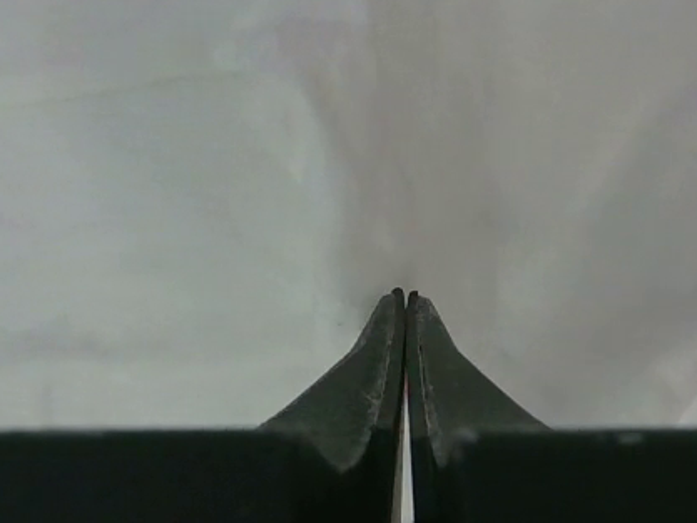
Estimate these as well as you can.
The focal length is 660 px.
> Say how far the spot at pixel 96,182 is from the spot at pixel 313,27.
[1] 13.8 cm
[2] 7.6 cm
2
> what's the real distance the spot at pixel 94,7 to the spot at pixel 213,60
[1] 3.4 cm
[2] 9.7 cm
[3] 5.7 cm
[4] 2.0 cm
1
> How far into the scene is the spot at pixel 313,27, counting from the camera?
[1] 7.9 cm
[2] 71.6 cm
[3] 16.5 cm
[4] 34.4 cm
3
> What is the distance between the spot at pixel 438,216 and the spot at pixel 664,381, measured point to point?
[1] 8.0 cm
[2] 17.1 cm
1
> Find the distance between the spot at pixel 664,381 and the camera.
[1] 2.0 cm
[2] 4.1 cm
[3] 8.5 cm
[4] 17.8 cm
4
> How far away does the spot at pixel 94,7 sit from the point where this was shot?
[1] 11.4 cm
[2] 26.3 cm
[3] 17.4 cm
3
